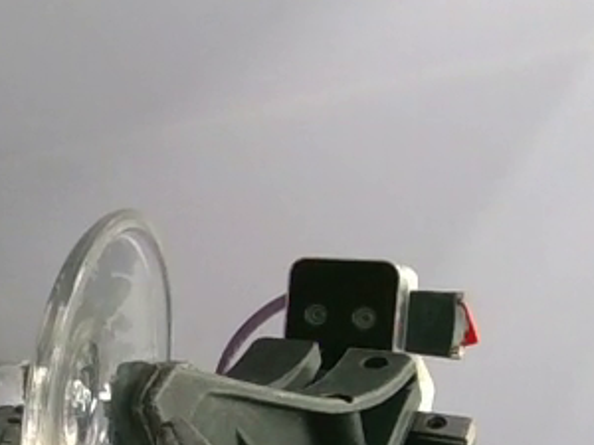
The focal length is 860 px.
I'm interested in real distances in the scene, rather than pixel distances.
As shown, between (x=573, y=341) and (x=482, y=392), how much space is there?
8.2 centimetres

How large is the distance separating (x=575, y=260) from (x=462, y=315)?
0.458 metres

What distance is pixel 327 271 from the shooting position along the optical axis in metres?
0.325

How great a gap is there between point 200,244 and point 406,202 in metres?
0.184

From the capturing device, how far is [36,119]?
0.819 metres

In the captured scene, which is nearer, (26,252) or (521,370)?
(521,370)

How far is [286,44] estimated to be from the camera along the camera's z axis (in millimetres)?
794

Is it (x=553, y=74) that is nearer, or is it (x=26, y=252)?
(x=553, y=74)

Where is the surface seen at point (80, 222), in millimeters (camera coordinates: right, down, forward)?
(-209, -2, 813)

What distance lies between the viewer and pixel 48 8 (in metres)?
0.822

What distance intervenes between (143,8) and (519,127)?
1.133 feet

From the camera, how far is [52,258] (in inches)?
32.11

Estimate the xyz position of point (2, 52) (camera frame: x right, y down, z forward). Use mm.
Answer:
(-287, -169, 823)

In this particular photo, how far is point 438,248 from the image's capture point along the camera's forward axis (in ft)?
2.524

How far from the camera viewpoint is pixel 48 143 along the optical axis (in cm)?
81.8

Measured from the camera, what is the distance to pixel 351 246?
0.781 metres

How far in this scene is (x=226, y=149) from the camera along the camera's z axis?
0.798m

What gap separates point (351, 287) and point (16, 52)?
2.004ft

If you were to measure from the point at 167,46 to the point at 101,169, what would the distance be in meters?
0.128

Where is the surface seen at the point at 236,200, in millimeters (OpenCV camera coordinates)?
(-57, -20, 796)
